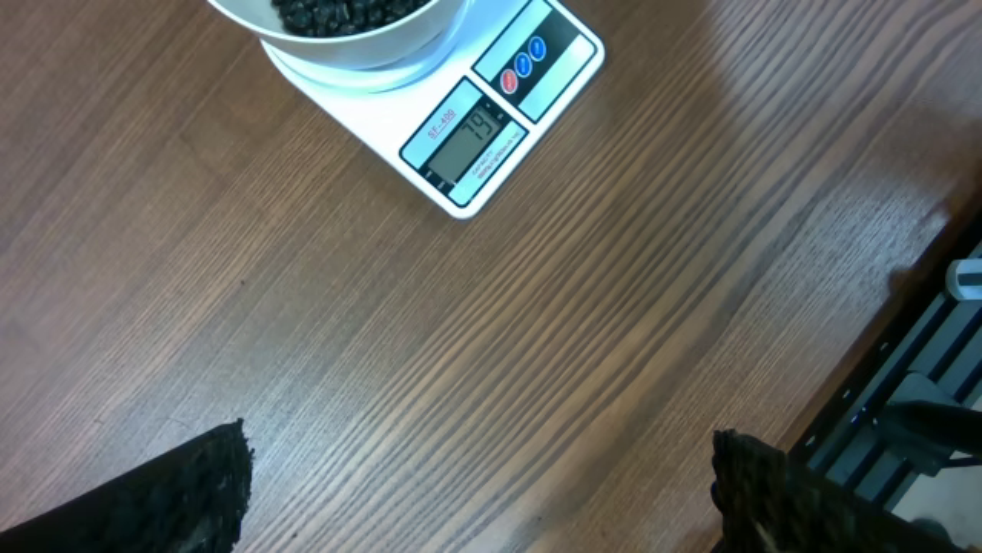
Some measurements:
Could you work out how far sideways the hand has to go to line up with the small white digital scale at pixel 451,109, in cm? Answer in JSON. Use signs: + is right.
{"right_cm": -2.6}
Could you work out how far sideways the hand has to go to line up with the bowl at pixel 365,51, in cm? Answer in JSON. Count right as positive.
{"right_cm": -6.6}
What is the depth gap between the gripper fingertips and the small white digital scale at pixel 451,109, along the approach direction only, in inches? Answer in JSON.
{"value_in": 10.3}
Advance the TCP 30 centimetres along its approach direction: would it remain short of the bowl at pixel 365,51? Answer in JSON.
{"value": false}
